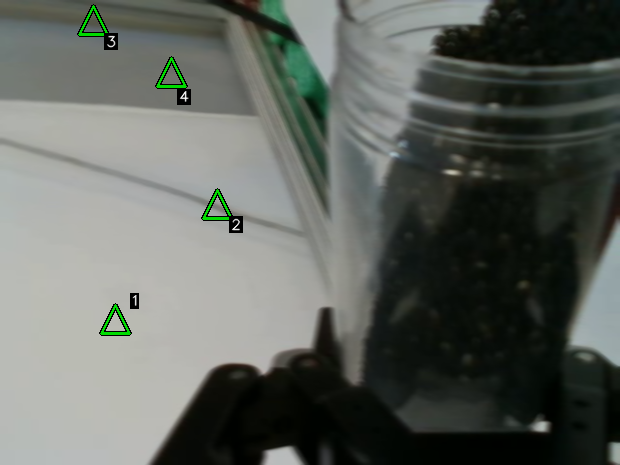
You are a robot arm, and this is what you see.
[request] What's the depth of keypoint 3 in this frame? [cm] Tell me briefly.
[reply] The z-distance from the camera to keypoint 3 is 101.9 centimeters.
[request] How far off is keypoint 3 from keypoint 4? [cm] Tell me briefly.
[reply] From keypoint 4 to keypoint 3 it is 17.7 centimeters.
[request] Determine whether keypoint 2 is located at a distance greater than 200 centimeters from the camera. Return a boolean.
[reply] false
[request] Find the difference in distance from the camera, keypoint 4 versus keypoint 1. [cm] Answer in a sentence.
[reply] The offset in depth of keypoint 4 relative to keypoint 1 is 35.6 centimeters.
